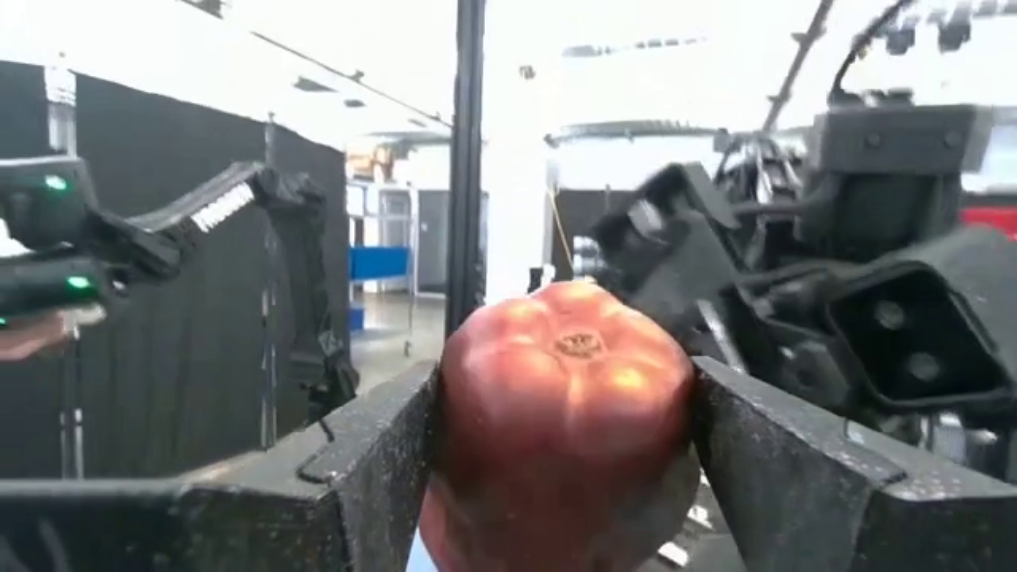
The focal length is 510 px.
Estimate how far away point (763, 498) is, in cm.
7.7
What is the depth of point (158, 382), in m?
2.236
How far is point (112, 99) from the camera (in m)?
2.082
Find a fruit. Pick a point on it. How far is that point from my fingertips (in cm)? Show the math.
Where the fingertips would meet: at (560, 374), depth ≈ 10.9 cm
Fruit: at (566, 475), depth ≈ 8.7 cm
Forward = object depth - fingertip depth = 8.7 - 10.9 = -2.2 cm
Right of the fingertips ≈ -0.1 cm
Down from the fingertips ≈ 1.4 cm
Straight-line distance = √(forward² + right² + down²) = √((-2.2)² + (-0.1)² + 1.4²) = 2.6 cm
